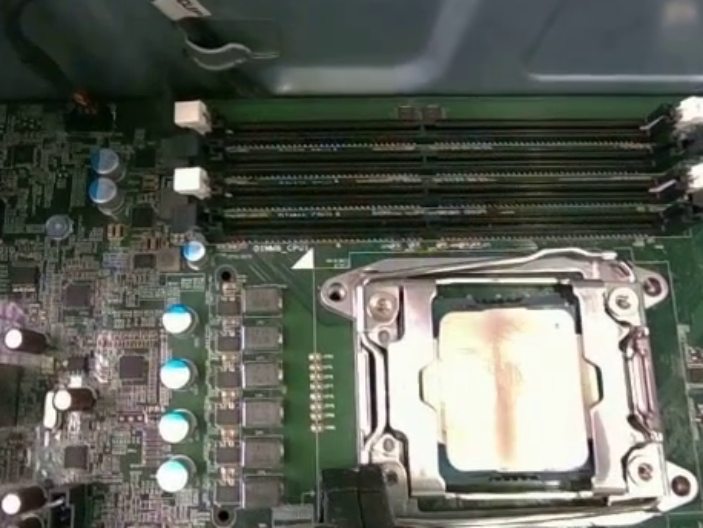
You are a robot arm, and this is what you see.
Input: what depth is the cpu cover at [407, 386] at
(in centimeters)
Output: About 16.8 cm.
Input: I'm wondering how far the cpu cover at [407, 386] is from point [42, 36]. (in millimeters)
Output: About 133 mm.
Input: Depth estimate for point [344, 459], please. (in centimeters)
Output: About 16.8 cm.
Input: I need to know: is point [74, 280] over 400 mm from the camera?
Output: No.
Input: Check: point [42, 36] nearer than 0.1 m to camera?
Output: No.
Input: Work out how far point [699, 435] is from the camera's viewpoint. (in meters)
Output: About 0.178 m.
